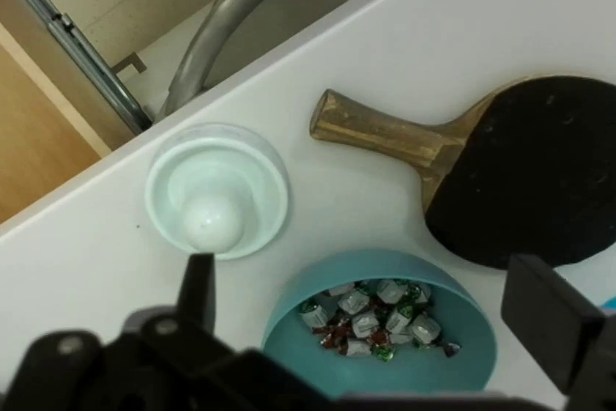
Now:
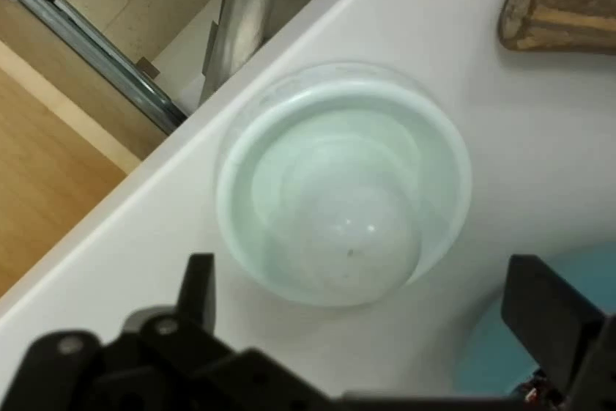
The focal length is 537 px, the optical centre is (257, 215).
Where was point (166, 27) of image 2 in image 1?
[159, 22]
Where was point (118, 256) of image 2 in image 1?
[85, 208]
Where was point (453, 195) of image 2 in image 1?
[278, 207]
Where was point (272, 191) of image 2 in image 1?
[179, 187]
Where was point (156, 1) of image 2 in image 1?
out of view
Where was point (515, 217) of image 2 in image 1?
[322, 226]
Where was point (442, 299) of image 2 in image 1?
[278, 268]
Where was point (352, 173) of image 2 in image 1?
[219, 186]
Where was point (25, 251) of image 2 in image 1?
[17, 193]
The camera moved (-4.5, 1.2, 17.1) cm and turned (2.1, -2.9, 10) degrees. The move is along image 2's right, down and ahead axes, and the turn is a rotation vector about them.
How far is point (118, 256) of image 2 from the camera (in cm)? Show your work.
In image 1: (85, 208)
Lens distortion: small
With the camera's turn undone = (85, 208) rotated by (-2.1, 2.9, -10) degrees = (117, 255)
Disparity in x = 117 - 118 = -1 px, too small to triangulate
Estimated depth ≈ 24.9 cm
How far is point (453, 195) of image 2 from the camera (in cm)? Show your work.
In image 1: (278, 207)
Lens distortion: small
With the camera's turn undone = (278, 207) rotated by (-2.1, 2.9, -10) degrees = (305, 221)
Disparity in x = 305 - 453 = -148 px
Pixels from centre = 305 - 257 = 48 px
Depth = (focal length · move right - pixels from centre · move ahead) / disparity = (537 · (-4.5) - 48 · 17.1) / (-148) = (-2416.5 - 820.8) / (-148) = -3237.3 / (-148) = 21.9 cm
